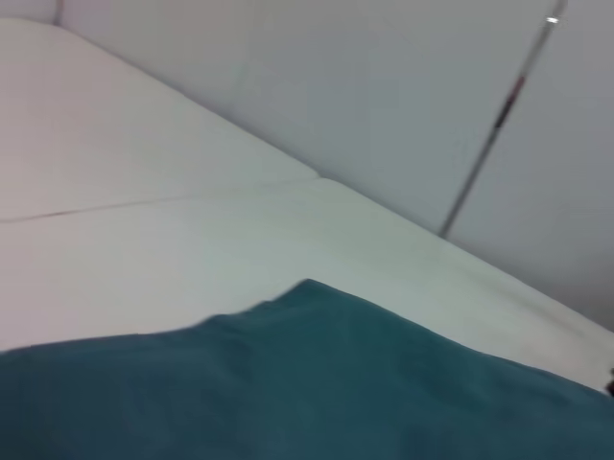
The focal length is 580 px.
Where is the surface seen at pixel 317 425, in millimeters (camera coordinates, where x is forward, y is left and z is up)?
(337, -9, -110)

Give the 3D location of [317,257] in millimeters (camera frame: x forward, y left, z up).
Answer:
(564, -16, -23)

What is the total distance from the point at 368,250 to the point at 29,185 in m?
0.339

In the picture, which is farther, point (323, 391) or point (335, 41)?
point (335, 41)

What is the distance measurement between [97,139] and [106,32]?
18.06 inches

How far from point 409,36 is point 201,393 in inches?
23.07

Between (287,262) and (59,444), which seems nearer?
(59,444)

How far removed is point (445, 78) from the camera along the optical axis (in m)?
0.746

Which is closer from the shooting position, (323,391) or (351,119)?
(323,391)

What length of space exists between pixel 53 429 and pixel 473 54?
25.30 inches

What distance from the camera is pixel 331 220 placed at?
2.220ft

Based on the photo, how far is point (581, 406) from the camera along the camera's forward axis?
0.453 metres

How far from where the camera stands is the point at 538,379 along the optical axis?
46.5 centimetres

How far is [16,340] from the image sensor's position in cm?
31.0

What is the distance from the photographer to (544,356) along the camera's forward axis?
1.845ft

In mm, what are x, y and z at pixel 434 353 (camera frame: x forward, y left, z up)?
(443, -101, -90)

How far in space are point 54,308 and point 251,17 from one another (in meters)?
0.634

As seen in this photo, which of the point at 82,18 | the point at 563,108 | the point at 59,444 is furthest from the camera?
the point at 82,18

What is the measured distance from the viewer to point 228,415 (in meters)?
0.318

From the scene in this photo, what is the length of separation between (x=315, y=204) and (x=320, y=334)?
12.11 inches

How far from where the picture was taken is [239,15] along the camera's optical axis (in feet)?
2.856

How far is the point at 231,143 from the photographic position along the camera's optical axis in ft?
2.657

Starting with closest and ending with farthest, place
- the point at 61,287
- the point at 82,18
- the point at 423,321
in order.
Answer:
the point at 61,287
the point at 423,321
the point at 82,18
